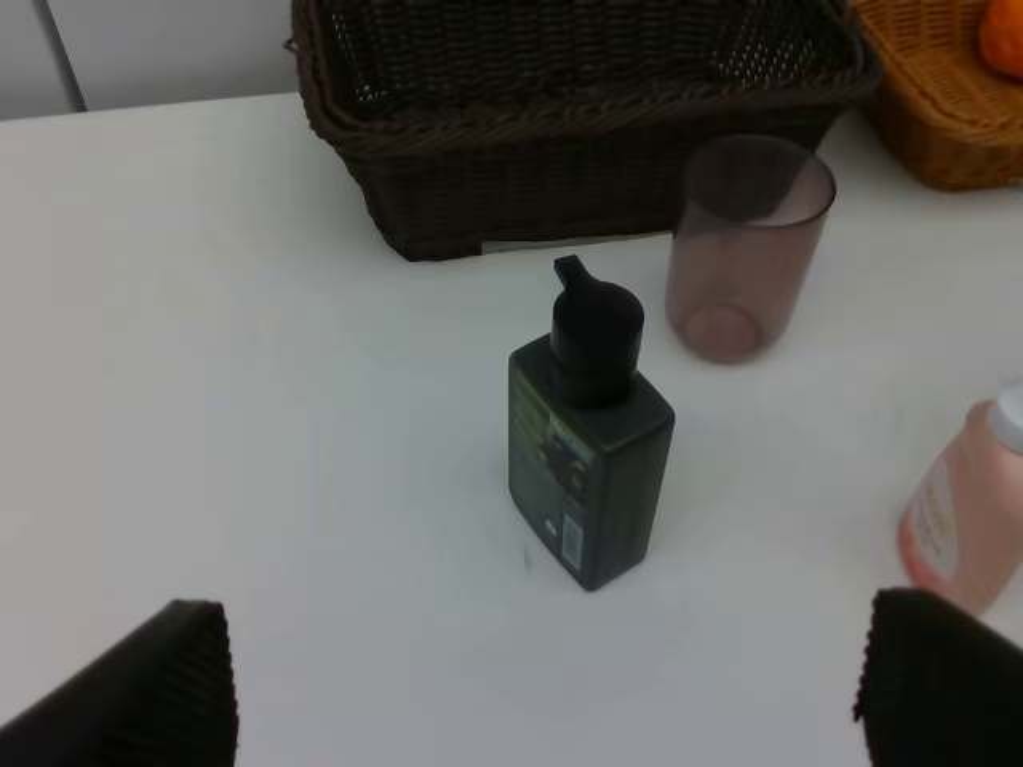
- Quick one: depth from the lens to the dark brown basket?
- 20.0 inches
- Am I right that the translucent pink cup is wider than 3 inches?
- no
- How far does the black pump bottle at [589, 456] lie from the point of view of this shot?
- 13.4 inches
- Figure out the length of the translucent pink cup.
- 4.4 inches
